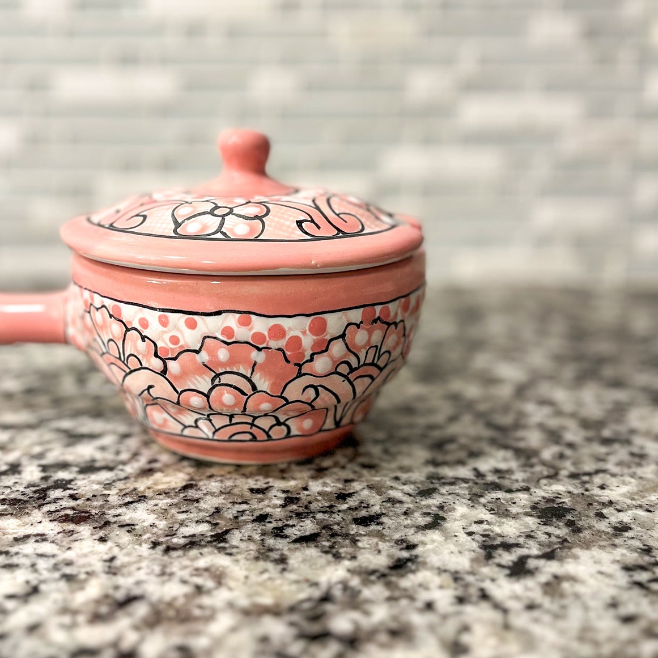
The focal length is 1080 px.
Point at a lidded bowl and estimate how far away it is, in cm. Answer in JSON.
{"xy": [223, 309], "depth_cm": 36.5}
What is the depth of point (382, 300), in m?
0.38
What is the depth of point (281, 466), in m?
0.41
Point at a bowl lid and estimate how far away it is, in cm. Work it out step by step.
Location: (244, 224)
Opposite edges: (67, 224), (418, 224)
Apparent size = 418 - 67 = 351 px
True size ≈ 12.3 cm
Depth = focal length × true size / apparent size = 1080 × 12.3 / 351 = 37.8 cm
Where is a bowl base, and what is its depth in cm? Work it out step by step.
Location: (252, 448)
Opposite edges: (156, 441), (352, 430)
Apparent size = √((352 - 156)² + (441 - 430)²) = 196 px
True size ≈ 7.3 cm
Depth = focal length × true size / apparent size = 1080 × 7.3 / 196 = 40.2 cm
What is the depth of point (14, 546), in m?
0.35
